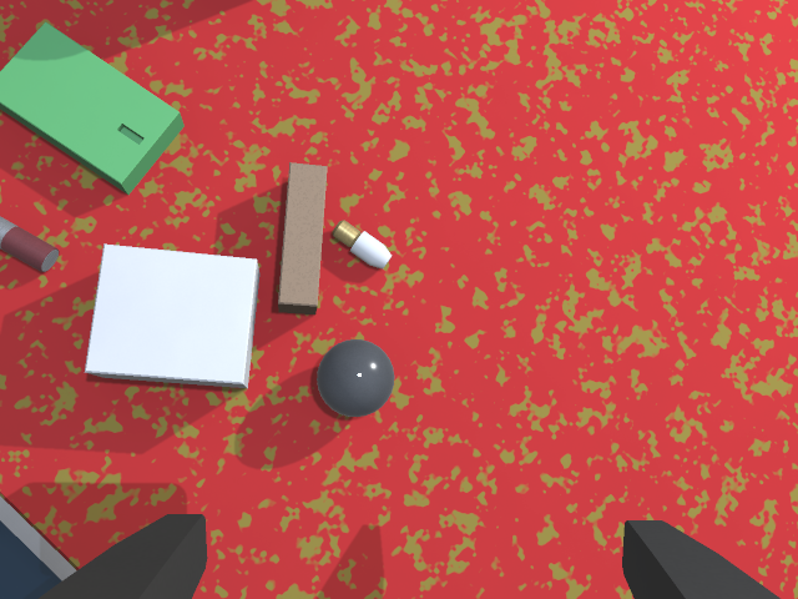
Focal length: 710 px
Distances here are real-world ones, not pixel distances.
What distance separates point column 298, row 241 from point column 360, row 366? 73 millimetres
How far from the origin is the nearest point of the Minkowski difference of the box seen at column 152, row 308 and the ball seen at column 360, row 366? 35 millimetres
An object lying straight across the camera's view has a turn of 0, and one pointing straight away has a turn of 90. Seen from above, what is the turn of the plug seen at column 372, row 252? 34 deg
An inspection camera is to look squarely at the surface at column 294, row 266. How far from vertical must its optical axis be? 0 deg
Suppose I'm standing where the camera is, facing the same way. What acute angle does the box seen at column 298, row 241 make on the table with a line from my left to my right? 87 deg
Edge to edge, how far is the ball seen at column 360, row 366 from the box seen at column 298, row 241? 21 millimetres
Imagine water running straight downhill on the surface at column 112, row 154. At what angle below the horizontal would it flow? 0 deg
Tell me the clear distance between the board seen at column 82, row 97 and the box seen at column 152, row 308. 37 millimetres
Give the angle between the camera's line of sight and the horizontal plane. 76 deg
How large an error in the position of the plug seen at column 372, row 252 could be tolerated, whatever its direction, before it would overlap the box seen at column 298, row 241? 6 millimetres
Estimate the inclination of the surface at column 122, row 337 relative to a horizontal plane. 0 deg
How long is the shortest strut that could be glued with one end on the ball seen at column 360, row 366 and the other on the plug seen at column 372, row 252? 44 millimetres
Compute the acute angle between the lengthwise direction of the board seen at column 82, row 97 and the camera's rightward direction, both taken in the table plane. 33 deg
